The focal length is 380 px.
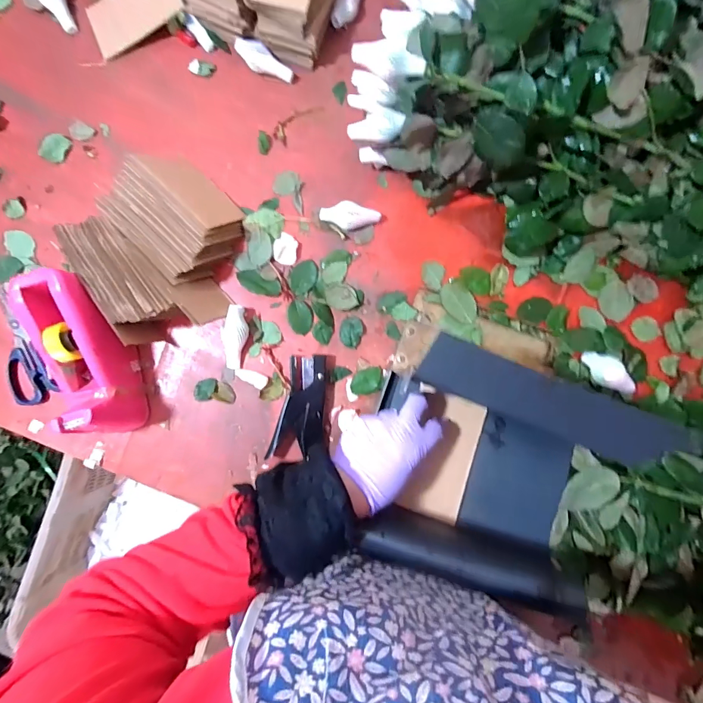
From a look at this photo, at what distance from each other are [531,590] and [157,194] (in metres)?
0.58

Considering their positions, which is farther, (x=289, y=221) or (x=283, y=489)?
(x=289, y=221)

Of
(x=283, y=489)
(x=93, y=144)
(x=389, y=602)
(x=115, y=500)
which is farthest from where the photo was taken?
(x=115, y=500)

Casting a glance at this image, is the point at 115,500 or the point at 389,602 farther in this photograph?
the point at 115,500

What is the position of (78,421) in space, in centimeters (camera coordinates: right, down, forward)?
(-30.0, 7.7, 42.2)

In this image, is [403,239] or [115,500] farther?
[115,500]

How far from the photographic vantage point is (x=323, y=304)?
516 mm

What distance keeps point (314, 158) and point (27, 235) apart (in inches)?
16.26

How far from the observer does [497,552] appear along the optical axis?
429mm

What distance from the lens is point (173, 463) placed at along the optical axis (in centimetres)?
52.2

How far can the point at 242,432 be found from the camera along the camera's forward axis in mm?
530

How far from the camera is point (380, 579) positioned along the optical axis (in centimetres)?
31.1

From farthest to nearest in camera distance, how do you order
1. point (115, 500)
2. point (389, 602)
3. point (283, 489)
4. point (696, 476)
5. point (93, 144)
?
1. point (115, 500)
2. point (93, 144)
3. point (696, 476)
4. point (283, 489)
5. point (389, 602)

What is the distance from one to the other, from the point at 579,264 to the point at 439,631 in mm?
482

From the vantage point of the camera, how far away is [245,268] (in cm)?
52.5

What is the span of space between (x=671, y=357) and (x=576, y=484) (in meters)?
0.26

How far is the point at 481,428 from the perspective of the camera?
0.43 meters

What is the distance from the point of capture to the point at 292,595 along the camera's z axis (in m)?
0.26

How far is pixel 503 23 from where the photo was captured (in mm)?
395

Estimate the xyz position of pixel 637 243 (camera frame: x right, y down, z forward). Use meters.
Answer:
(0.362, -0.137, 0.484)

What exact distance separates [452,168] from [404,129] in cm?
7.5

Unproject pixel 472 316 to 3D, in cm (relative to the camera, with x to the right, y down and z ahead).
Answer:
(16.3, -4.8, 51.6)

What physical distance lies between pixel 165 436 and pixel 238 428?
97 mm
